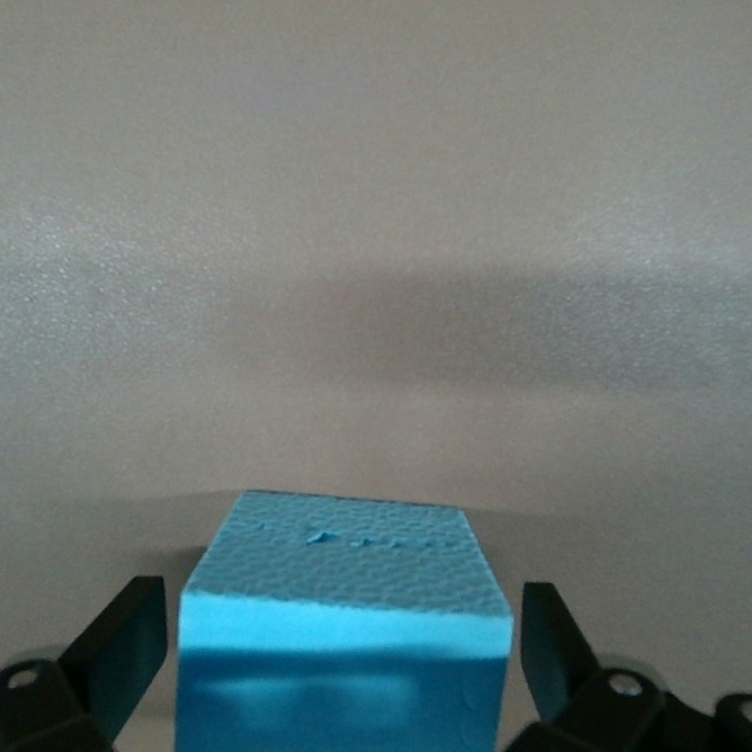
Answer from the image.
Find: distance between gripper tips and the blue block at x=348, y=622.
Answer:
About 2.4in straight-line.
